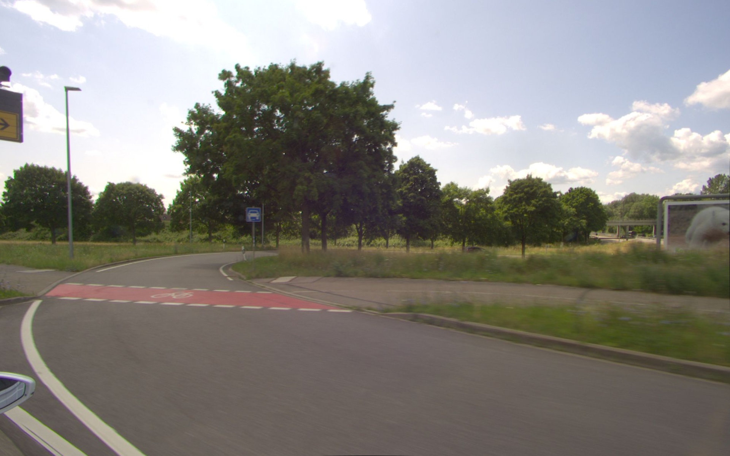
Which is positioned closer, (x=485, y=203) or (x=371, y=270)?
(x=371, y=270)

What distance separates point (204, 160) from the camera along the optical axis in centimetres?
2279

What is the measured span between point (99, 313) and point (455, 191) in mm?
52675

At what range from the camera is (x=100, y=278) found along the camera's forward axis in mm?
13857

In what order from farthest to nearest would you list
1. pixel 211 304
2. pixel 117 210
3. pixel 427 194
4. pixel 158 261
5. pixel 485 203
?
pixel 117 210
pixel 485 203
pixel 427 194
pixel 158 261
pixel 211 304

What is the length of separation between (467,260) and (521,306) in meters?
6.47

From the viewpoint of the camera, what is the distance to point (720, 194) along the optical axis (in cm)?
3350

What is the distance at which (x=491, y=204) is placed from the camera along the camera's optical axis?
55596 millimetres

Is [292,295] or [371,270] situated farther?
[371,270]

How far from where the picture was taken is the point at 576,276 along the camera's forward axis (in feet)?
32.8

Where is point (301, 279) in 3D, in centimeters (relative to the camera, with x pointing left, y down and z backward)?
(253, 170, -1468)

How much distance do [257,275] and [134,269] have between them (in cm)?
695

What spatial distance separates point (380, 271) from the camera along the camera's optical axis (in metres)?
13.9

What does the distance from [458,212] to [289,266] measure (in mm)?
41696

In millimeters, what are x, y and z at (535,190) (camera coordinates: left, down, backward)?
(-25847, -6562, -56650)

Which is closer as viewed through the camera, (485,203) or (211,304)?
(211,304)

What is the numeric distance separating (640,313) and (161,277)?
50.5ft

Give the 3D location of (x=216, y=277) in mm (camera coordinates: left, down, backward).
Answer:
(6457, 1749, -16124)

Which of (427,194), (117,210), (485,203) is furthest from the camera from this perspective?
(117,210)

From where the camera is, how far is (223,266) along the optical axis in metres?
22.1

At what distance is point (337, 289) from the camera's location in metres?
11.8

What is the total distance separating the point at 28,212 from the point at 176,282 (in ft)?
193

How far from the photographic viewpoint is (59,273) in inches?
579
